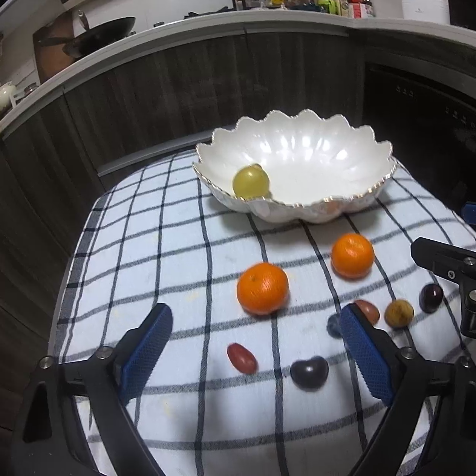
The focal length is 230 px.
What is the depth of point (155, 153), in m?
0.676
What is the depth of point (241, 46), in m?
0.500
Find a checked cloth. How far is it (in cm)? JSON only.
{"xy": [168, 249], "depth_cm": 27.3}
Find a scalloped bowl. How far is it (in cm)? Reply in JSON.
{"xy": [353, 202], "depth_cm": 22.4}
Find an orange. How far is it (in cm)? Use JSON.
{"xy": [262, 288], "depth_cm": 18.7}
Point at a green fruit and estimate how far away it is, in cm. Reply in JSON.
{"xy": [251, 180], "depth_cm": 27.9}
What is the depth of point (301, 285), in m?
0.222
